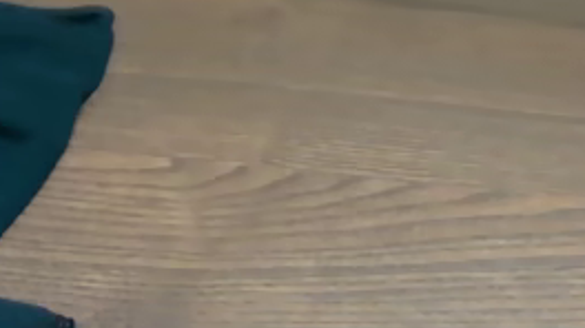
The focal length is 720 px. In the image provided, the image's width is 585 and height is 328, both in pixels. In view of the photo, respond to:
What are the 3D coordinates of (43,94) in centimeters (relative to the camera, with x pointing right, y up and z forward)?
(-13.7, 4.0, 43.5)

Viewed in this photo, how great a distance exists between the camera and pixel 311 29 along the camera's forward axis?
553 mm

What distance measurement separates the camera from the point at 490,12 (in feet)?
1.969

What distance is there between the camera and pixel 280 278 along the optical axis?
34.2 cm

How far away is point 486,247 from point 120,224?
0.179 metres

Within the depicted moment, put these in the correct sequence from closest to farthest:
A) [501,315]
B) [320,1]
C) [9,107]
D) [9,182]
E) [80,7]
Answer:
[501,315] → [9,182] → [9,107] → [80,7] → [320,1]

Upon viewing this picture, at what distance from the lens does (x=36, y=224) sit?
1.198 feet

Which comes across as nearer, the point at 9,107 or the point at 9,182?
the point at 9,182

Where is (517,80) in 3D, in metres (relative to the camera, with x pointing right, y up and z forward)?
(0.164, 0.060, 0.507)

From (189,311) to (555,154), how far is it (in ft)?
0.789

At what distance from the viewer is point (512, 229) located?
0.374 m

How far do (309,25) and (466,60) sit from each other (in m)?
0.124

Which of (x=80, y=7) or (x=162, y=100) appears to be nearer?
(x=162, y=100)

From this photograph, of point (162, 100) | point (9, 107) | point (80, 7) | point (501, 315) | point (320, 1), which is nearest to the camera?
point (501, 315)

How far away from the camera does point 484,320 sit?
32.4cm

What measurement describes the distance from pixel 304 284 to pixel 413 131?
0.147 meters

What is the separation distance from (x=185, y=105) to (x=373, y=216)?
0.477 ft

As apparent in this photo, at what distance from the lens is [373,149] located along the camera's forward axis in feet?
1.402

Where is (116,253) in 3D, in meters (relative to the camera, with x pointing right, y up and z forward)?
(-0.077, -0.040, 0.352)

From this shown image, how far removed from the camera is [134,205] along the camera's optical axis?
0.379 m

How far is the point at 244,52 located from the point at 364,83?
8.8 centimetres

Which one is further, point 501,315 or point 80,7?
point 80,7

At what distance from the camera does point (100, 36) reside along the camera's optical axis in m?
0.502
